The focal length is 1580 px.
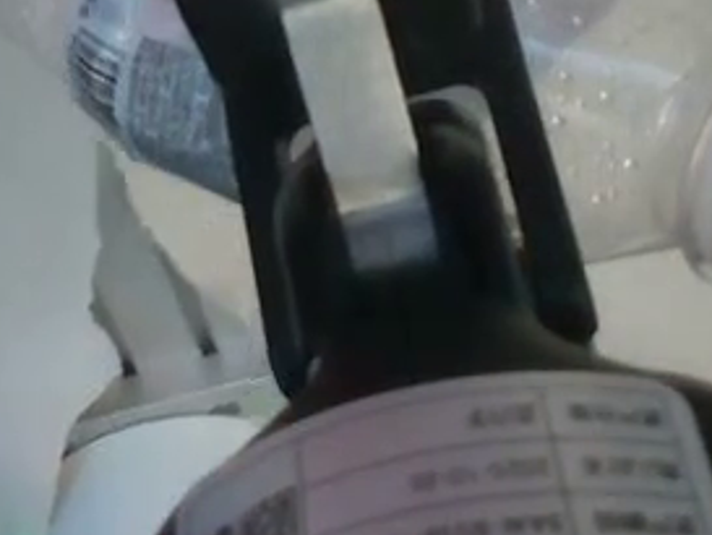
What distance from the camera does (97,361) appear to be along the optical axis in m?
0.71

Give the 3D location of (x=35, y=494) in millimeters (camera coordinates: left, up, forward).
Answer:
(153, -109, 752)

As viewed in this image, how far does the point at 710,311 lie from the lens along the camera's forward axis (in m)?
0.78

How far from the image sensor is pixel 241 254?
0.68 metres

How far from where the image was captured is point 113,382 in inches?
28.41

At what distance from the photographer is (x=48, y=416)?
0.73 m

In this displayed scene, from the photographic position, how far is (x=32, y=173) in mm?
628

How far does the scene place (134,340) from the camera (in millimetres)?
719

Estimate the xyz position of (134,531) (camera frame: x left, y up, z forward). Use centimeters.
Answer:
(10.1, -12.0, 72.7)

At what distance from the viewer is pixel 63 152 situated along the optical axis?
622mm

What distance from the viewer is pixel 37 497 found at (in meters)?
0.75
